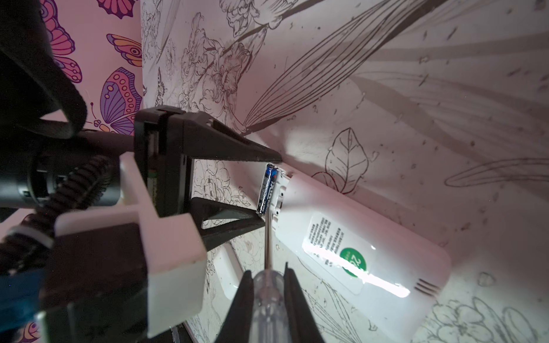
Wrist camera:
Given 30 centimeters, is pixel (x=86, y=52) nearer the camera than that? No.
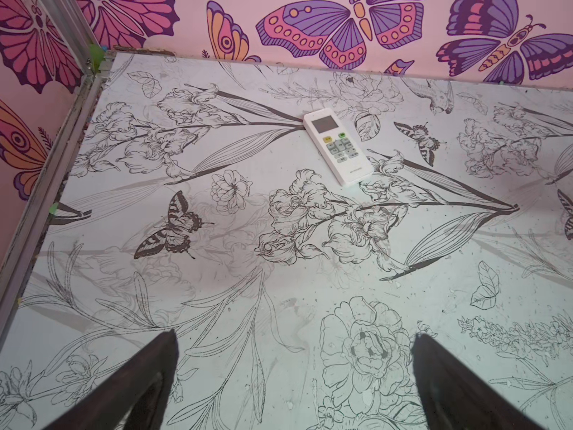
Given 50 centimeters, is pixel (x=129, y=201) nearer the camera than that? Yes.
